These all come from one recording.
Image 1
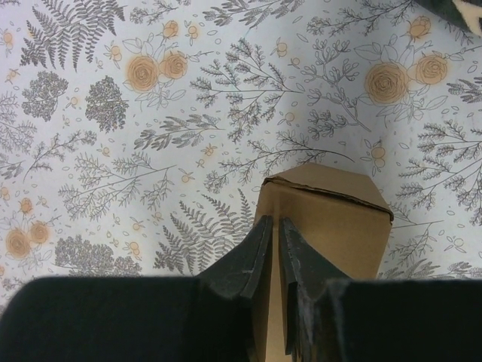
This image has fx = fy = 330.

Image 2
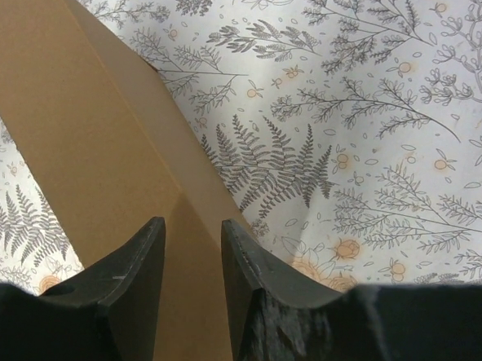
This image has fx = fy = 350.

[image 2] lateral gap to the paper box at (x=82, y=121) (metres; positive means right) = -0.058
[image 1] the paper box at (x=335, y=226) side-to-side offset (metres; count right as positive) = 0.028
